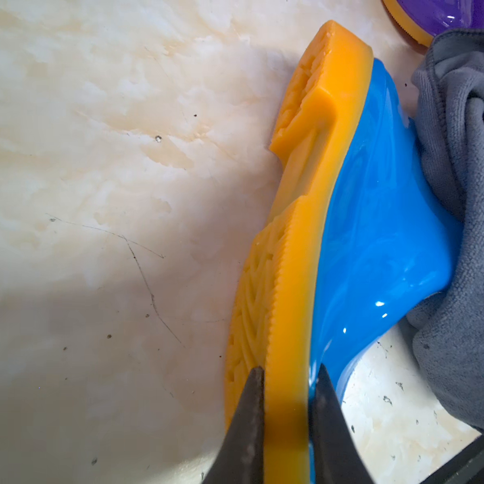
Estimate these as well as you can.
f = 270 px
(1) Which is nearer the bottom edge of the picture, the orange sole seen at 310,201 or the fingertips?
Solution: The fingertips.
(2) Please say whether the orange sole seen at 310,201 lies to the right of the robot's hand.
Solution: Yes.
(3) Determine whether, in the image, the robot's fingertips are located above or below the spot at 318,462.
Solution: Above.
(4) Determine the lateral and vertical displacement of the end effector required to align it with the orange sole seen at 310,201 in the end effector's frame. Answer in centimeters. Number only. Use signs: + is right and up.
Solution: 1.1, 5.4
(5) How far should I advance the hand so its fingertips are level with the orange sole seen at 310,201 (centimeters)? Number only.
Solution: 3.0
